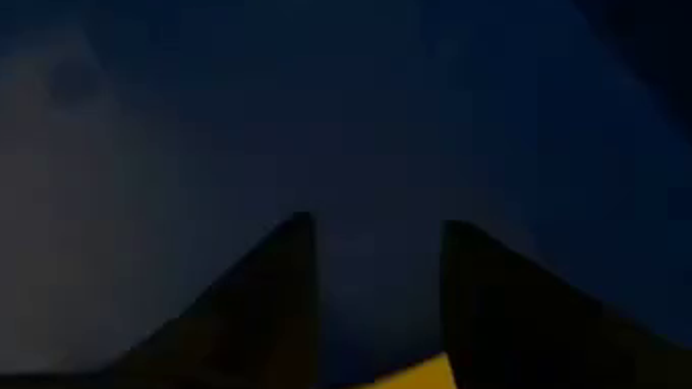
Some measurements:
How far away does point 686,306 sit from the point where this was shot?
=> 7.9 inches
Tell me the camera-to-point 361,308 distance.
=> 7.4 inches
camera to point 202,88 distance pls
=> 7.7 inches
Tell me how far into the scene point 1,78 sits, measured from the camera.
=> 7.2 inches
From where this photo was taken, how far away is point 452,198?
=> 7.8 inches
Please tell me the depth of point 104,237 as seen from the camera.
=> 7.1 inches
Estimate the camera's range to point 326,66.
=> 8.0 inches
